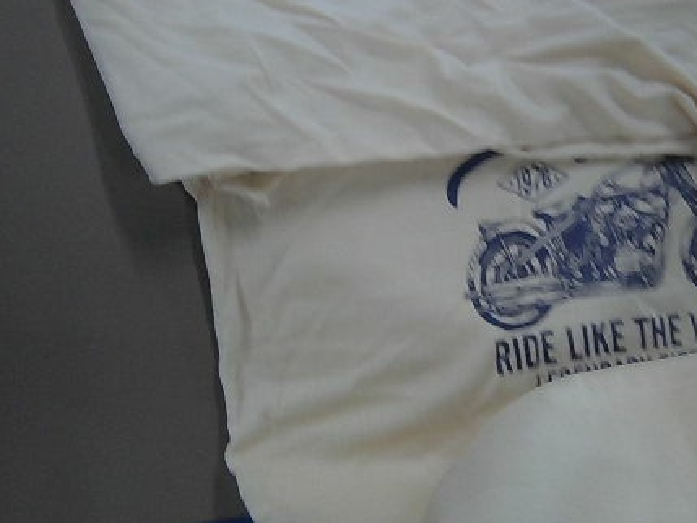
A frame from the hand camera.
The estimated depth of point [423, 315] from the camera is 37.4cm.
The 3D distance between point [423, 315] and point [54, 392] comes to 17.3cm.
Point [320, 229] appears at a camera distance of 37.3cm.
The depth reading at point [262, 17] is 36.4cm.
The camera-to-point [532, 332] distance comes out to 38.1cm.
